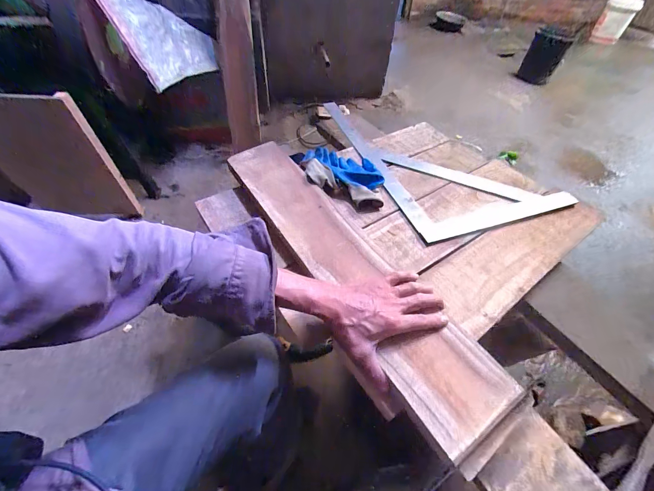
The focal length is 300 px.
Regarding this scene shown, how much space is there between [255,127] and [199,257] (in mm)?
1289

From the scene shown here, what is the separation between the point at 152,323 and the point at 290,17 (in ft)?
3.074

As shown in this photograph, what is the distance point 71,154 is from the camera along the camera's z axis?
0.995 meters

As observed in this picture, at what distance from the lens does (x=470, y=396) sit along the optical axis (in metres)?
0.375

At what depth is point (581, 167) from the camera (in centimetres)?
164.0

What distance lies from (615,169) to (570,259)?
3.562 feet

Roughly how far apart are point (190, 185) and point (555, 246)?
4.565 ft

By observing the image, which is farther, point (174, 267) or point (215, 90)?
point (215, 90)

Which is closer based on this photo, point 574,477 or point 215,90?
point 574,477

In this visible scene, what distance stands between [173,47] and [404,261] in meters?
1.217

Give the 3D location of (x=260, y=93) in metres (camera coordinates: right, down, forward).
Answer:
(-0.301, -0.689, 1.347)

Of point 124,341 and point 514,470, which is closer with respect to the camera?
point 514,470

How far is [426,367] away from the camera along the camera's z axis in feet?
1.293

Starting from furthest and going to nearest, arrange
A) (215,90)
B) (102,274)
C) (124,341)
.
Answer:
(215,90), (124,341), (102,274)

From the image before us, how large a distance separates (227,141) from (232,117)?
0.380 feet

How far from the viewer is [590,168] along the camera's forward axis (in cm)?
162.4

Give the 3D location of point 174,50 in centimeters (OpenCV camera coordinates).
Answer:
(-58.5, -74.8, 114.0)

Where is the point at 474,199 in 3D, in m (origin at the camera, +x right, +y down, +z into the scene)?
(0.329, -0.102, 0.661)

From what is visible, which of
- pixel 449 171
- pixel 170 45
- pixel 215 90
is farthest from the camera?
pixel 215 90

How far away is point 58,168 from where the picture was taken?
3.304ft

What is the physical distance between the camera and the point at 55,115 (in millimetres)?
911

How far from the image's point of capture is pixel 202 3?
1110 mm

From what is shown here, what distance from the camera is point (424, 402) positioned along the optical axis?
14.56 inches
